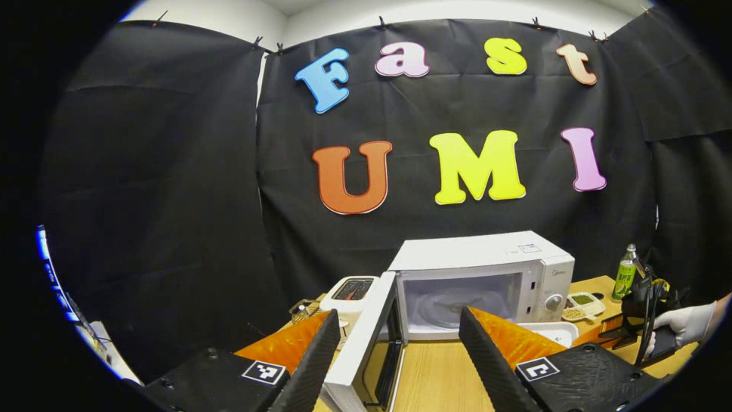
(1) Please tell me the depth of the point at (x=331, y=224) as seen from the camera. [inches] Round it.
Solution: 36in.
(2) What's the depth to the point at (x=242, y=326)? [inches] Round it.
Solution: 30in.
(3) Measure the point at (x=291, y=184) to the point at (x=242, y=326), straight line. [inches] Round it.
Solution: 27in.
